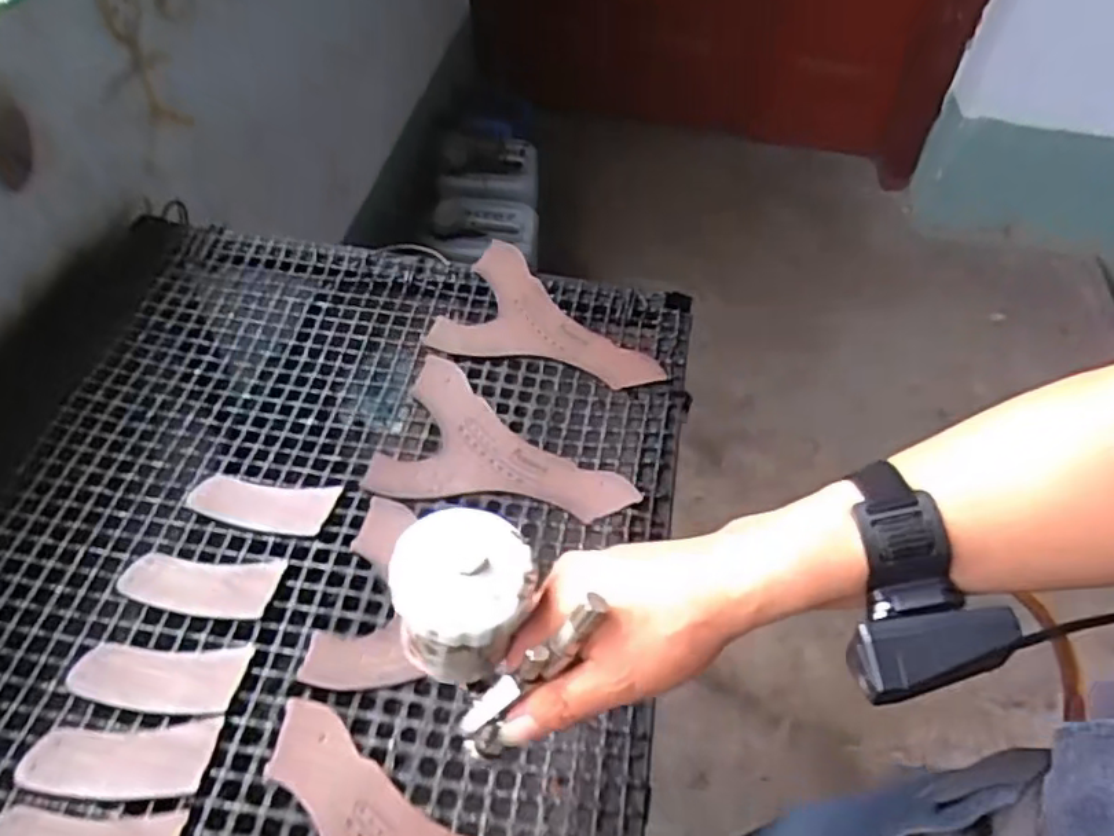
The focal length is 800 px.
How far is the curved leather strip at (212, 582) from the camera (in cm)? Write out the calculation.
Endpoints: (116, 582), (275, 591)
True size ≈ 12.0 cm
Size in the image = √((275 - 116)² + (591 - 582)²) = 159 px
Depth = focal length · true size / size in the image = 800 · 12.0 / 159 = 60.4 cm
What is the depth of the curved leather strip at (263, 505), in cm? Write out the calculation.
Endpoints: (185, 498), (330, 513)
True size ≈ 11.9 cm
Size in the image = √((330 - 185)² + (513 - 498)²) = 146 px
Depth = focal length · true size / size in the image = 800 · 11.9 / 146 = 65.2 cm
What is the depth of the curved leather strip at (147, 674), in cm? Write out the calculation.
Endpoints: (65, 678), (241, 680)
True size ≈ 12.2 cm
Size in the image = √((241 - 65)² + (680 - 678)²) = 176 px
Depth = focal length · true size / size in the image = 800 · 12.2 / 176 = 55.5 cm
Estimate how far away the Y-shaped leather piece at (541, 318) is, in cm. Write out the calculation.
Endpoints: (484, 251), (665, 380)
True size ≈ 21.4 cm
Size in the image = √((665 - 484)² + (380 - 251)²) = 222 px
Depth = focal length · true size / size in the image = 800 · 21.4 / 222 = 77.1 cm
